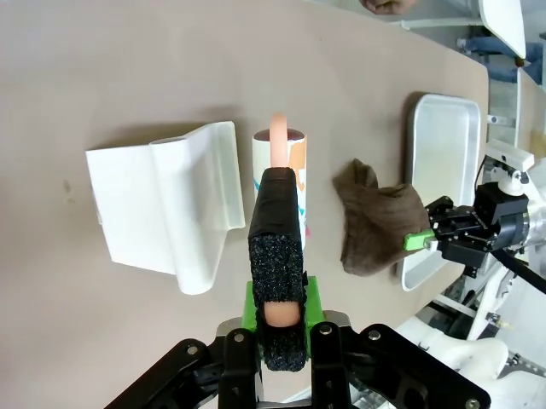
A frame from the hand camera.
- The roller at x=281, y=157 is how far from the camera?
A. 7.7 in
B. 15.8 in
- A
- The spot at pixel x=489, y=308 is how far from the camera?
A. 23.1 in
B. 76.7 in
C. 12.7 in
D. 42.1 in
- B
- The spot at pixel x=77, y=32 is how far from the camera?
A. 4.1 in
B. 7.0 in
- B
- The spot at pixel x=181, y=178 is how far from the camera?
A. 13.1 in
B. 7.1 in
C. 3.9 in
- B
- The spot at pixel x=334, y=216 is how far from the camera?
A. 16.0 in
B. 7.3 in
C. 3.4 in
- A
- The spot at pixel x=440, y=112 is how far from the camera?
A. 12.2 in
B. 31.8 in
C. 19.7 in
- C
